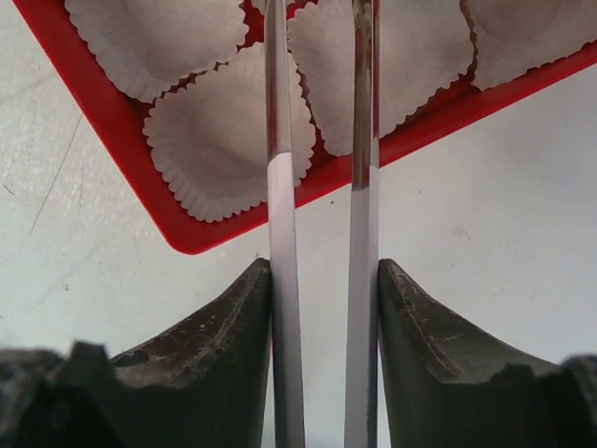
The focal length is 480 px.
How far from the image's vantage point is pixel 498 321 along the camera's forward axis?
11.94 inches

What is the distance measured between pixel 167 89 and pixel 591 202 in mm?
249

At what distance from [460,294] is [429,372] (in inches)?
9.62

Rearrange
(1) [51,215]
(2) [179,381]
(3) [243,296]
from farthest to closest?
(1) [51,215], (3) [243,296], (2) [179,381]

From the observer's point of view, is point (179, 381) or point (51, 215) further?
point (51, 215)

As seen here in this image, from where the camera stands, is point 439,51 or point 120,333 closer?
point 439,51

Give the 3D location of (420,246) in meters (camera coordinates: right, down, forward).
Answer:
(0.073, 0.014, 0.284)

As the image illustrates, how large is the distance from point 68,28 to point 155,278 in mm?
141

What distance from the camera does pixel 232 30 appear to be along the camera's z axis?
0.222 meters

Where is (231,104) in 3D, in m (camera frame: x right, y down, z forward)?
(-0.034, -0.060, 0.241)

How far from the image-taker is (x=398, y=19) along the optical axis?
0.223 m

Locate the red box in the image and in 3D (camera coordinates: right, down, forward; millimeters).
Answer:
(89,109), at (-83, -45, 193)

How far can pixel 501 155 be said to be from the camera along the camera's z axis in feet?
0.870

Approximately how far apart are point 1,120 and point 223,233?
13.8 cm

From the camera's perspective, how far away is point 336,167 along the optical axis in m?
0.238

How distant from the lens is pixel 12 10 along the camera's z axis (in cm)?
23.7

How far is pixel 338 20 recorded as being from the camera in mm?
223

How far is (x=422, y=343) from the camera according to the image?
0.082 metres
